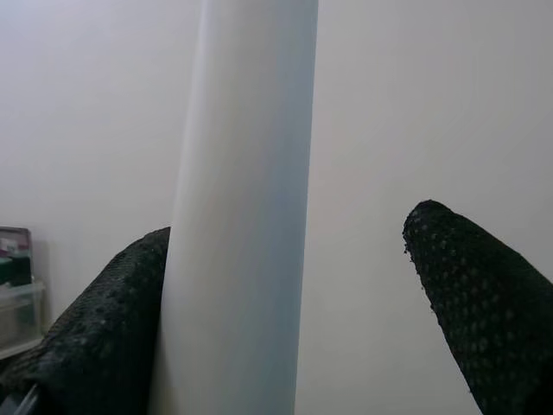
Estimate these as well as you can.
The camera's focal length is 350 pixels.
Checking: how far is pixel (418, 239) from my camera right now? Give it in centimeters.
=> 8.9 cm
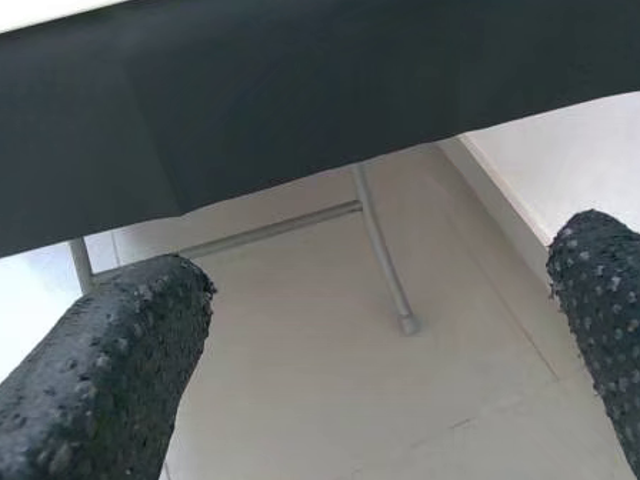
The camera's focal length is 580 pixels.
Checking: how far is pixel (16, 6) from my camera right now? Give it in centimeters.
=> 23.2 cm
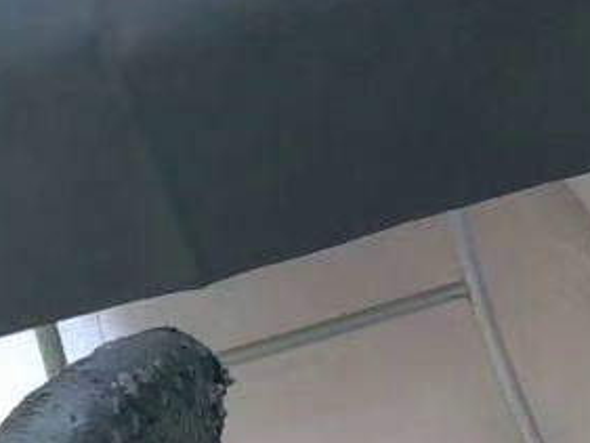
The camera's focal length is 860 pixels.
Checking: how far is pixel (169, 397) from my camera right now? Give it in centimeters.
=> 8.6 cm
